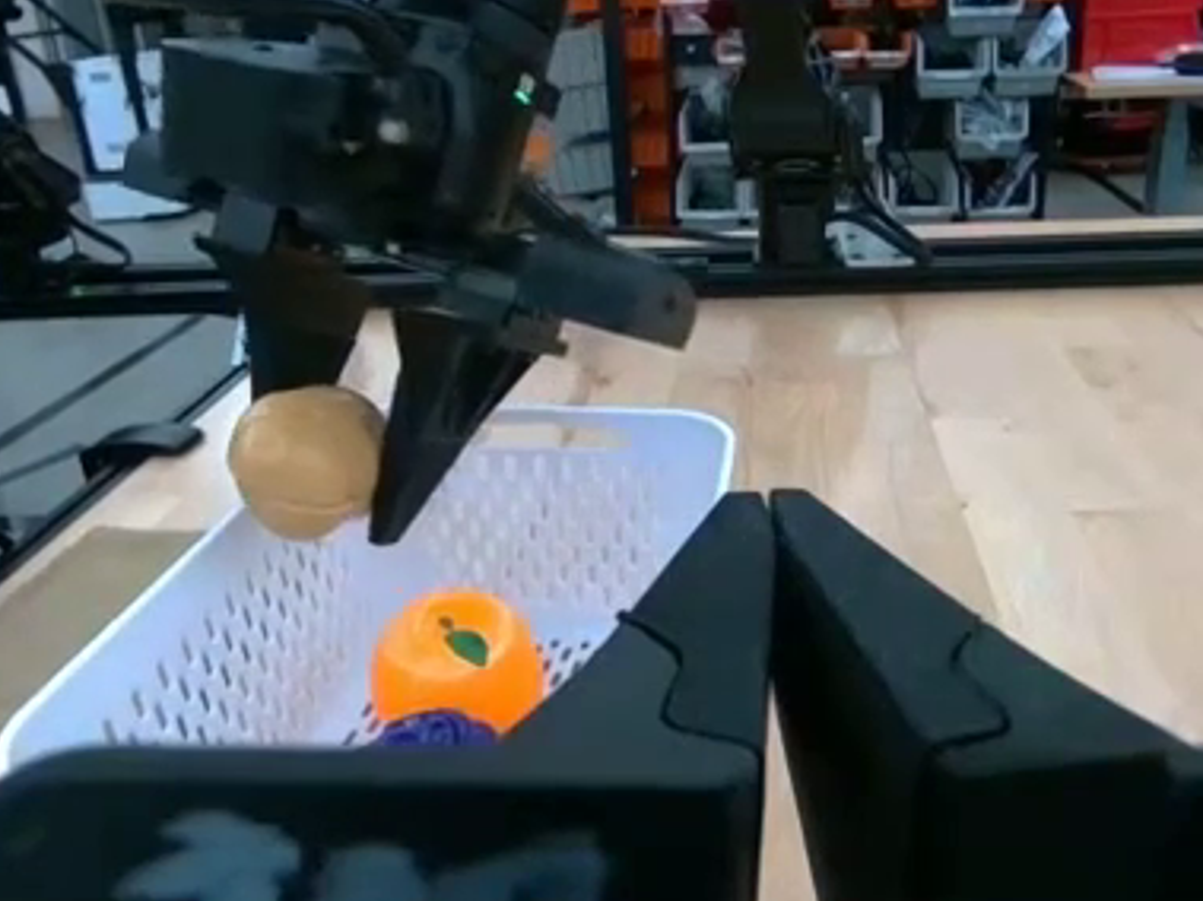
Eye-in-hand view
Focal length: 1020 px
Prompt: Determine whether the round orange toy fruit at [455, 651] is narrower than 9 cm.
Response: Yes

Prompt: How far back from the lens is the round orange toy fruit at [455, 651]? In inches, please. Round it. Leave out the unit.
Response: 12

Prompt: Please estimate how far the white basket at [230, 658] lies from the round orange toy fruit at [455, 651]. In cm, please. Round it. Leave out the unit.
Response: 7

